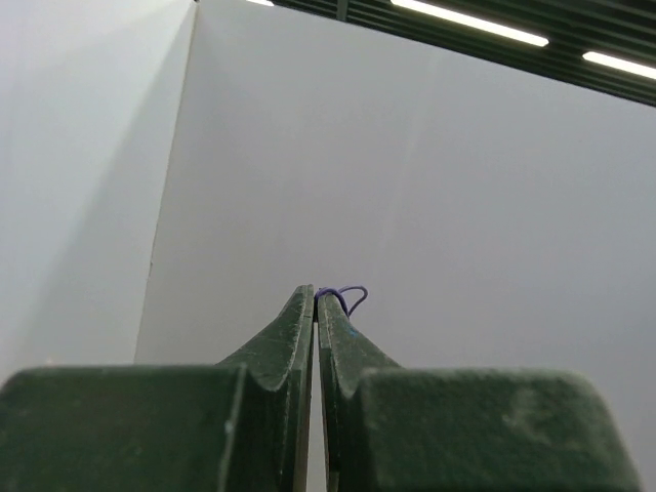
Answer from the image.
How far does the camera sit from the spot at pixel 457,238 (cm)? 65.3 cm
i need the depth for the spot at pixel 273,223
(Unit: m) 0.665 m
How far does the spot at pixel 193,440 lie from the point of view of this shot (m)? 0.030 m
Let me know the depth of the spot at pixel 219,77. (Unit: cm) 62.5 cm
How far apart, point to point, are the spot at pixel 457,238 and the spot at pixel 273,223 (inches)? 11.9 in
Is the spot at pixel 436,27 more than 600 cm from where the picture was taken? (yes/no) No
